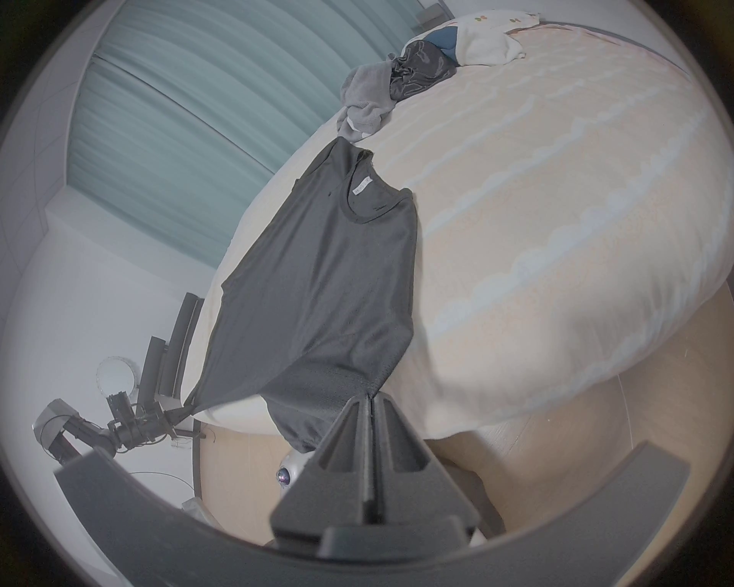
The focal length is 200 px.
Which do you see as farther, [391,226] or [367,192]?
[367,192]

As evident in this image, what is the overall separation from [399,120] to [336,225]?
27.0 cm

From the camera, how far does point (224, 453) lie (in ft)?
3.49

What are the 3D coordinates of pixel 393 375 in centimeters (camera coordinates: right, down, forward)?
(1.8, 5.5, 12.7)

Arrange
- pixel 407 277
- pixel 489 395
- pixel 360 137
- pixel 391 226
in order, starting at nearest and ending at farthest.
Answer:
pixel 489 395, pixel 407 277, pixel 391 226, pixel 360 137

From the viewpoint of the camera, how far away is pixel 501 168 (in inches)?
5.20

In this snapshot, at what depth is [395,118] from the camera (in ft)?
1.03

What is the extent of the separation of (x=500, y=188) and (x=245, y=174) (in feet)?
6.03

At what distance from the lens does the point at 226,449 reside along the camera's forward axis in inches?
41.78

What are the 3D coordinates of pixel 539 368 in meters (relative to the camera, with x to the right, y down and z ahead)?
(0.094, 0.040, 0.082)

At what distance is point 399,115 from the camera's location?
312mm

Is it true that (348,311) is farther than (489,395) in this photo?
Yes

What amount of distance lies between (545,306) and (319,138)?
0.95 meters

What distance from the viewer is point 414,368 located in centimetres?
12.5

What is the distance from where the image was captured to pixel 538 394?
82 mm

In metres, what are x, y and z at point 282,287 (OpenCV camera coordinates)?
(-0.121, -0.008, 0.272)

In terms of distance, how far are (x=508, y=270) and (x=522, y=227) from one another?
3.4 cm

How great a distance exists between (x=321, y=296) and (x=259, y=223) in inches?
24.48

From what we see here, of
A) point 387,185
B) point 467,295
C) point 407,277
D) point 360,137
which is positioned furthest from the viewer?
point 360,137

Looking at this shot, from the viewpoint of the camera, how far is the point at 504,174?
128 mm

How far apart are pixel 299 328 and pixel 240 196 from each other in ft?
6.11

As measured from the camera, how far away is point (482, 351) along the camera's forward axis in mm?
102

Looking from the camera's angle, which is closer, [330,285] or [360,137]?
[330,285]
